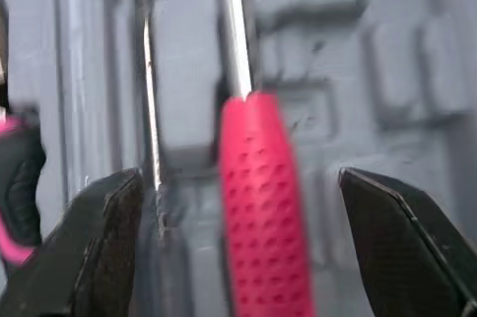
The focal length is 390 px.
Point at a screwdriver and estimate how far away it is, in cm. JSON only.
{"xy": [267, 255], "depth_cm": 8.9}
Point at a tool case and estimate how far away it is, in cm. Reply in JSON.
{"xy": [377, 58], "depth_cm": 11.7}
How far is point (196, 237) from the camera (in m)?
0.110
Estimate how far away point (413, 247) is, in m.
0.068
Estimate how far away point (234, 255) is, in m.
0.094
